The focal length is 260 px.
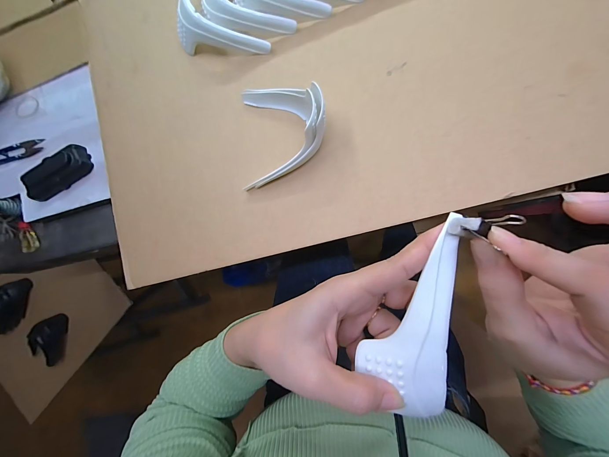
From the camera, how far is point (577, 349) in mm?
127

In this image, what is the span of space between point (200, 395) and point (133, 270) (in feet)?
0.514

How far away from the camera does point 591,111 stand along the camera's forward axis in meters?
0.229

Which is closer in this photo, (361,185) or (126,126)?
(361,185)

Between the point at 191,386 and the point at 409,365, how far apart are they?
0.201 metres

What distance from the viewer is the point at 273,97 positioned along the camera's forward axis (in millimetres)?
265

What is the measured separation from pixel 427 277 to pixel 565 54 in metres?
0.268

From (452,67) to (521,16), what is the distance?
81 mm

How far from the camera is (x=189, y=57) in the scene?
302 mm

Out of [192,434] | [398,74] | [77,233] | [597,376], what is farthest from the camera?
[77,233]

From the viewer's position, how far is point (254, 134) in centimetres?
27.9

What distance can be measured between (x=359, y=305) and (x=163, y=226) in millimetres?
236

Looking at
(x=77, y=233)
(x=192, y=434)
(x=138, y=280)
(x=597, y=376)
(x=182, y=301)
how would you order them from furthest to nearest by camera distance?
(x=182, y=301) → (x=77, y=233) → (x=138, y=280) → (x=192, y=434) → (x=597, y=376)

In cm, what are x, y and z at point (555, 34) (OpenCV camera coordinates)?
(23.4, -18.1, 23.9)

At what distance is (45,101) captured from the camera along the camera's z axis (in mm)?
440

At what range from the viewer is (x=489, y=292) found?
5.57 inches

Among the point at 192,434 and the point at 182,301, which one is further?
the point at 182,301

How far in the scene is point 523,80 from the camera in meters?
0.240

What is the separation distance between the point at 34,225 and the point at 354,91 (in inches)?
22.34

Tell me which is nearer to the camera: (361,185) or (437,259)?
(437,259)

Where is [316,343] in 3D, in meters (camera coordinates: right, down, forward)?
(0.007, 0.068, 0.152)

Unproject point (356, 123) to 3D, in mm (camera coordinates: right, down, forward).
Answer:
(54, -109, 266)

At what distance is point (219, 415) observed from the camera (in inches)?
9.77
